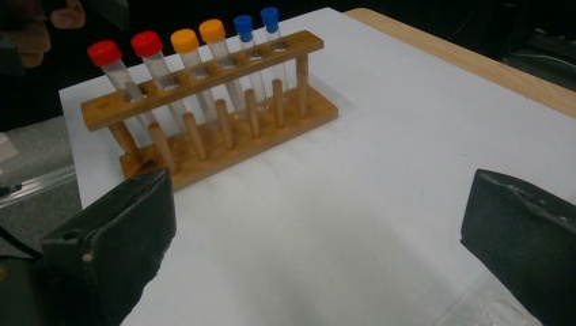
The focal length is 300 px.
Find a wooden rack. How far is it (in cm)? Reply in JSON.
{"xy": [197, 152], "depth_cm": 28.9}
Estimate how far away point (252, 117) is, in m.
0.297
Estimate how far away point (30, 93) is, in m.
1.063
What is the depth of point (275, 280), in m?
0.227
